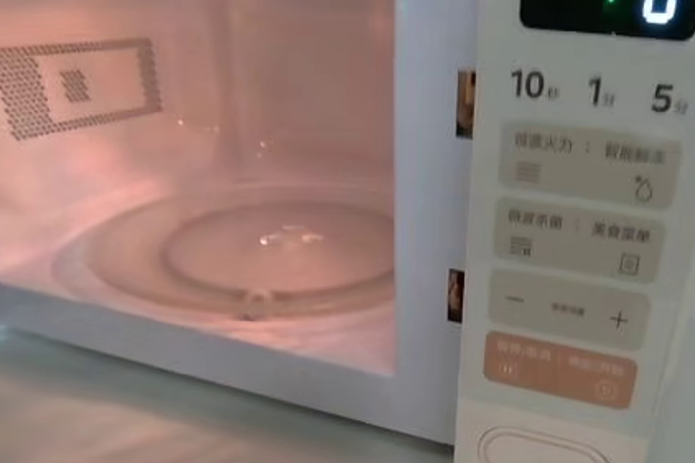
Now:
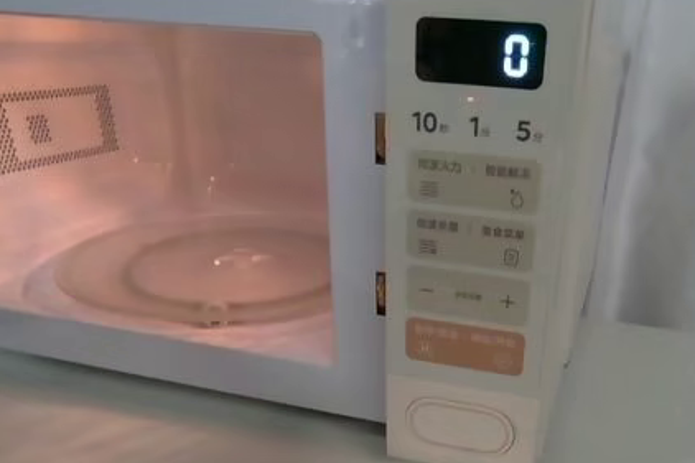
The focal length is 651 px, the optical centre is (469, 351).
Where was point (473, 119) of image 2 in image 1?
[594, 81]
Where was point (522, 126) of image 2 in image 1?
[661, 91]
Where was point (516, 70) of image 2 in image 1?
[659, 13]
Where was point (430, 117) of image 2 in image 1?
[535, 78]
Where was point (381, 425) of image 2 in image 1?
[447, 448]
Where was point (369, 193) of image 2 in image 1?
[449, 175]
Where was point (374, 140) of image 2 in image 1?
[456, 106]
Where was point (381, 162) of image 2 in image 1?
[465, 135]
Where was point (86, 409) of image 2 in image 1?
[114, 408]
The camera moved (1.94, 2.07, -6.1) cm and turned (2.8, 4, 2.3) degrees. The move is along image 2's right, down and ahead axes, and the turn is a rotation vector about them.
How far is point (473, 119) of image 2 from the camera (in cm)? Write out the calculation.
Match in image 1: (594, 81)
Lens distortion: small
Corrected for the turn = (594, 81) rotated by (-2.8, -4, -2.3) degrees = (536, 116)
Disparity in x = 536 - 473 = 63 px
Pixels from centre = 536 - 469 = 67 px
Depth = (focal length · move right - pixels from centre · move ahead) / disparity = (651 · 1.94 - 67 · (-6.1)) / 63 = (1262.94 - (-408.7)) / 63 = 1671.64 / 63 = 26.5 cm
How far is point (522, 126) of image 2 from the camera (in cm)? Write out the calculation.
Match in image 1: (661, 91)
Lens distortion: small
Corrected for the turn = (661, 91) rotated by (-2.8, -4, -2.3) degrees = (600, 125)
Disparity in x = 600 - 522 = 78 px
Pixels from centre = 600 - 469 = 131 px
Depth = (focal length · move right - pixels from centre · move ahead) / disparity = (651 · 1.94 - 131 · (-6.1)) / 78 = (1262.94 - (-799.1)) / 78 = 2062.04 / 78 = 26.4 cm
